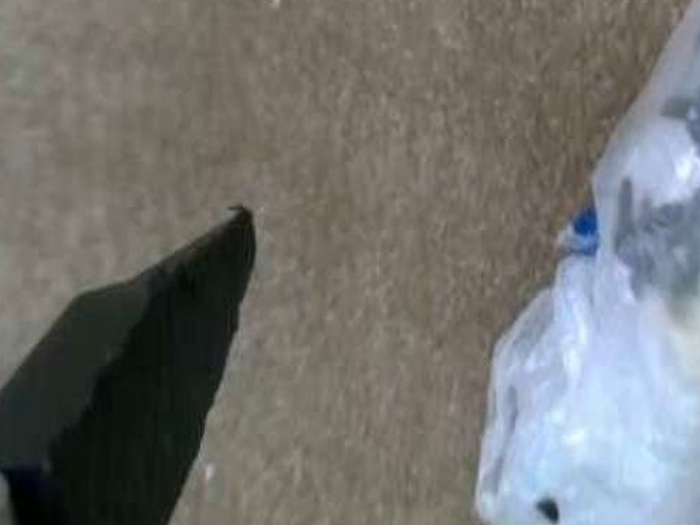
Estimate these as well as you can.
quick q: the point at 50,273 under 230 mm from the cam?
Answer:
Nope
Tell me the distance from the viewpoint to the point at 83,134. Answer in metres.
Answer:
0.295 m
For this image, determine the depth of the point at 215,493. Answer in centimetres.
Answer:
27.5 cm
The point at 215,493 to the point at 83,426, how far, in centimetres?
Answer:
19.7 cm
